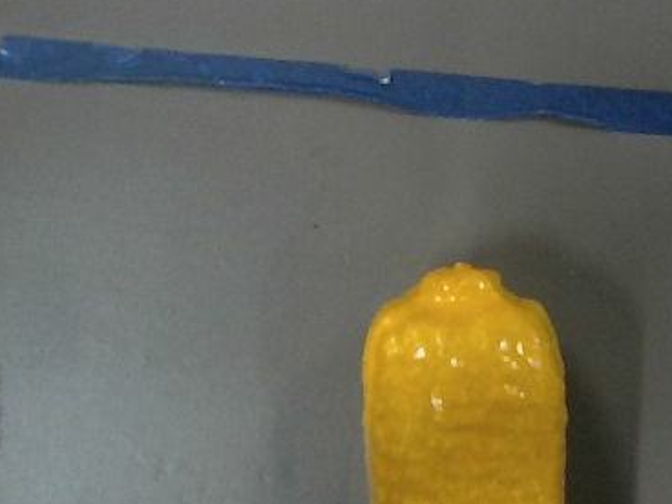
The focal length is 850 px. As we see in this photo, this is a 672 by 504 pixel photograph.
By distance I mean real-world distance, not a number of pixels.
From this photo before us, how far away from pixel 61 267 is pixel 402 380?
8.9 cm

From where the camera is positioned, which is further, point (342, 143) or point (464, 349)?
point (342, 143)

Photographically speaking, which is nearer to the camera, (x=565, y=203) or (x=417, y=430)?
(x=417, y=430)

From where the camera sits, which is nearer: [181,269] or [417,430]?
[417,430]

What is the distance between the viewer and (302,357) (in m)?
0.201

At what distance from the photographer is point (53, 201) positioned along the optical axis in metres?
0.206

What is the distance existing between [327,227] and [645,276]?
0.244ft

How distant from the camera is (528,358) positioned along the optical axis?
16.2 cm

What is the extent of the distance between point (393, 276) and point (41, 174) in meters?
0.085

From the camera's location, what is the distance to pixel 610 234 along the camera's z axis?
190mm

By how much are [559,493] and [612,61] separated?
9.6 centimetres

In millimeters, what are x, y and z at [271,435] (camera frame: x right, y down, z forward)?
(-15, 43, 203)

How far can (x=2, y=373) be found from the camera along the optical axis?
0.210 meters

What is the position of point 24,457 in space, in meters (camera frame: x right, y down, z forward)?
(-0.074, 0.049, 0.211)

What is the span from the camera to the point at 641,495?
0.193 metres

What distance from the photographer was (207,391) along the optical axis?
204 millimetres

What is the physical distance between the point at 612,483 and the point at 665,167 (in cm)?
7.5

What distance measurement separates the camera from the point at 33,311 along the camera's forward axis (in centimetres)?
20.8

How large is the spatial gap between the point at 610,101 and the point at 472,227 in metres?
0.042

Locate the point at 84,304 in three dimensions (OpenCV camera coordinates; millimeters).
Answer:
(-58, 12, 207)

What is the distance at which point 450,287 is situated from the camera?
168 mm
